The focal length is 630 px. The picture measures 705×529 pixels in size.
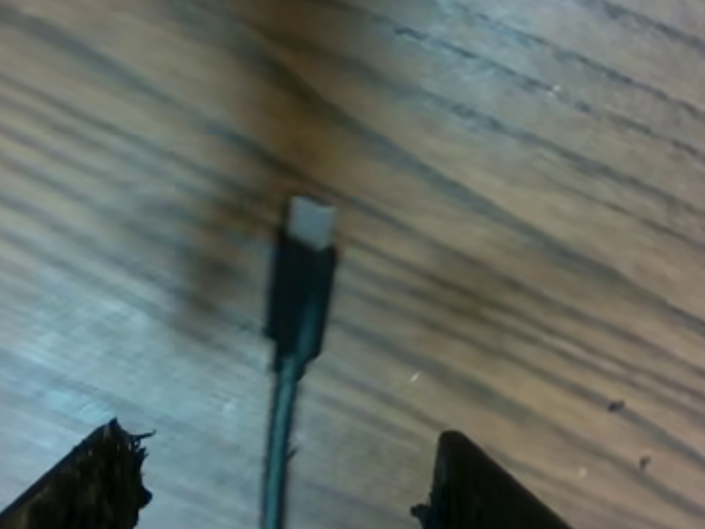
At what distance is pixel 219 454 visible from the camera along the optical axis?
0.409 ft

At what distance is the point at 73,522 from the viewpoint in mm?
65

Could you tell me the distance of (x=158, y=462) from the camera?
0.409ft

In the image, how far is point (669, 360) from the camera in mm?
123

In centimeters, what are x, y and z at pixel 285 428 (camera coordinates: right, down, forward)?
(-1.3, 3.2, 12.4)

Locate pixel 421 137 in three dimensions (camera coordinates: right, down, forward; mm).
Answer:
(12, -22, 107)

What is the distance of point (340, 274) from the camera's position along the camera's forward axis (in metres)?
0.114

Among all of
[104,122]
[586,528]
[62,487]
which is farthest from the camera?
[586,528]

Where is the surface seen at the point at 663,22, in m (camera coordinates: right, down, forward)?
(0.050, -0.039, 0.103)

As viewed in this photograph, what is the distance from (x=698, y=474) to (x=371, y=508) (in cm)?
6.5

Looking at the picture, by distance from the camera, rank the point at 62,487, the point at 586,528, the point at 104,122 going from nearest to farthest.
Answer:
1. the point at 62,487
2. the point at 104,122
3. the point at 586,528

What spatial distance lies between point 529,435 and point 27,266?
101 mm

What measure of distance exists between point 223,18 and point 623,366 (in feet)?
0.315

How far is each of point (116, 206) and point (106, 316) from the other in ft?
0.071

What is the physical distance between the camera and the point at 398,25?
0.330 ft

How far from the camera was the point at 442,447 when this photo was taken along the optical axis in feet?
0.305

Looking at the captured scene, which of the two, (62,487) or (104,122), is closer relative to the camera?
(62,487)

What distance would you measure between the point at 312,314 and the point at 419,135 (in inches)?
1.48

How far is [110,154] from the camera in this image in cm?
10.4

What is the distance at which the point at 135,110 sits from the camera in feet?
0.335

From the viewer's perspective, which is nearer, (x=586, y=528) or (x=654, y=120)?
(x=654, y=120)

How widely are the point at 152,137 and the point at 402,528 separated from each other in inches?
3.64

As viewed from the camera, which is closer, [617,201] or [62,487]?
[62,487]
